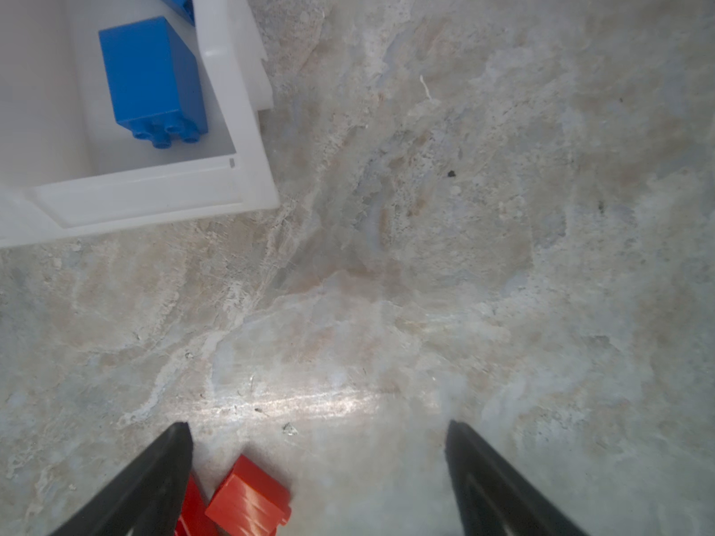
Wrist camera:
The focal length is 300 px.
The difference in camera distance, point (332, 25) minus point (128, 79), is 36mm.
Point (450, 171) has a depth from the camera of 170mm.
Along the camera's viewing axis, point (647, 130) is 173mm out.
The estimated depth of point (174, 366) from the camera is 172mm.
The real-world distance between point (318, 427) and point (647, 130) is approximately 230mm.
